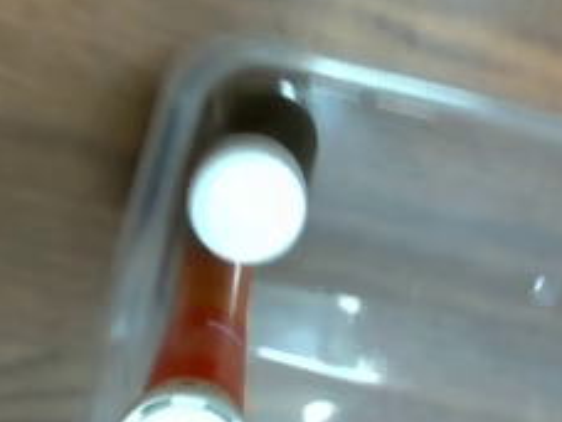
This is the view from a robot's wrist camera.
- What would you say the width of the white cap near (247, 183) is (inches)? Tell me briefly.
- Around 1.1 inches, I'd say.
- Please tell me the depth of the white cap near (247, 183) as seen from the camera. Report lengths in inches. Answer in a sentence.
- The depth is 7.7 inches.
